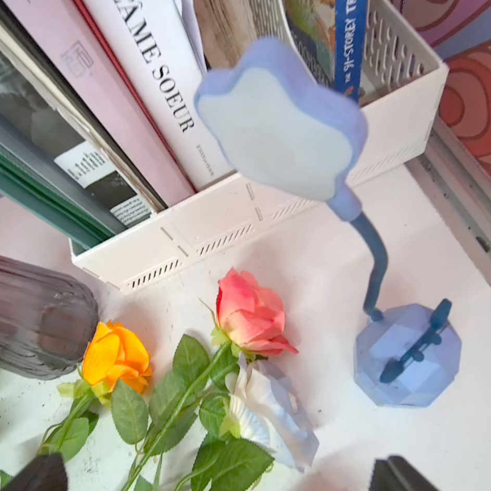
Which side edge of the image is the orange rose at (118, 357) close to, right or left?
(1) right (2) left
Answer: (2)
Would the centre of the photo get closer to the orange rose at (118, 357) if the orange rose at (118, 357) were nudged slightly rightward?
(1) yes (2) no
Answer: (1)
